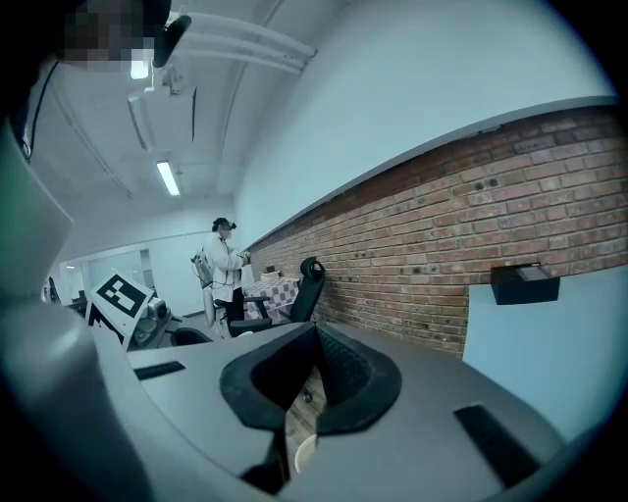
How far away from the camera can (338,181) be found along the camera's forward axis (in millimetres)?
907

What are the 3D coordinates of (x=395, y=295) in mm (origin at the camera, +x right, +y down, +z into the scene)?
(514, 298, 860)

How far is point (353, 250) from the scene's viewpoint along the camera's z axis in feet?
3.550

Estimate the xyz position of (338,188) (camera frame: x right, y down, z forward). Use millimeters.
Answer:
(148, -401, 933)

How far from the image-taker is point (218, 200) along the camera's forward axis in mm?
3649

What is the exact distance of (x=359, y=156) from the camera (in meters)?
0.745

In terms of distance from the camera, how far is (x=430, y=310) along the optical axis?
690 mm

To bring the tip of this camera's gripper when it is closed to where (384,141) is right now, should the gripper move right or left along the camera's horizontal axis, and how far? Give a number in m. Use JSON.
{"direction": "right", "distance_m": 0.353}

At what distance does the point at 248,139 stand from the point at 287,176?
1.583 m

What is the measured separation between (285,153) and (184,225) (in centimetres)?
362.8

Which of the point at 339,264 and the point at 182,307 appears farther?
the point at 182,307

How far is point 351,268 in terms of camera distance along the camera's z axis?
1.123 metres

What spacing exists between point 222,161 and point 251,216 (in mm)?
1330

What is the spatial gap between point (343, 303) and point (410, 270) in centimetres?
67.8

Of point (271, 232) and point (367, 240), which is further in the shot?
point (271, 232)

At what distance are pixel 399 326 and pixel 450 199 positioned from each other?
0.822 meters

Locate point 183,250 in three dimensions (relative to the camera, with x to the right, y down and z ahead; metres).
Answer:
(-3.398, 0.034, 3.084)

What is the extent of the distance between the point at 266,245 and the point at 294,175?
1.588 metres

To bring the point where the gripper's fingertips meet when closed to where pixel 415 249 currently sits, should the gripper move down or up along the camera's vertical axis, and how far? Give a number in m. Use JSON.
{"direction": "up", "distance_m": 0.051}

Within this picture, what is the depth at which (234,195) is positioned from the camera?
3715mm

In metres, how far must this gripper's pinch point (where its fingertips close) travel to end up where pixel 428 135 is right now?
0.808

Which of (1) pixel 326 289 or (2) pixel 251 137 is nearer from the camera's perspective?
(1) pixel 326 289

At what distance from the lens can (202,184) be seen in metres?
2.926

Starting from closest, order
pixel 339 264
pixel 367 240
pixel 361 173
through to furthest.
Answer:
pixel 361 173 → pixel 367 240 → pixel 339 264

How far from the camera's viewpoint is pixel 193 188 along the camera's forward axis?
9.651ft

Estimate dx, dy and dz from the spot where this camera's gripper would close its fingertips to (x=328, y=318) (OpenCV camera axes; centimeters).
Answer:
(13.9, 67.8, 137.2)

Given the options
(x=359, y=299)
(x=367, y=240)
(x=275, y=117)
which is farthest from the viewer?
(x=275, y=117)
